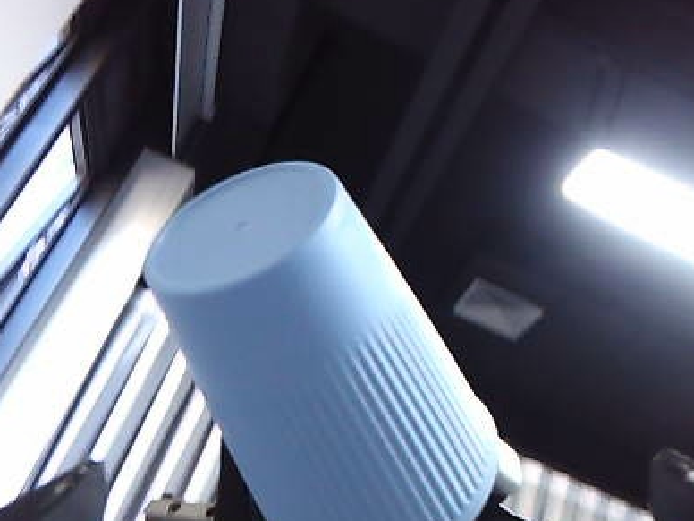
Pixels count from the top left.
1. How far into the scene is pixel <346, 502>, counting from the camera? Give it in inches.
8.7 inches
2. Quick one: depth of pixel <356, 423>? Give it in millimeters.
218 millimeters
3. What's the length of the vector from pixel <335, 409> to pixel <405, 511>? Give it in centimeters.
3.5 centimeters
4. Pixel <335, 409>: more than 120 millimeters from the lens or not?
yes
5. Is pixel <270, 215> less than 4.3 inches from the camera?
no
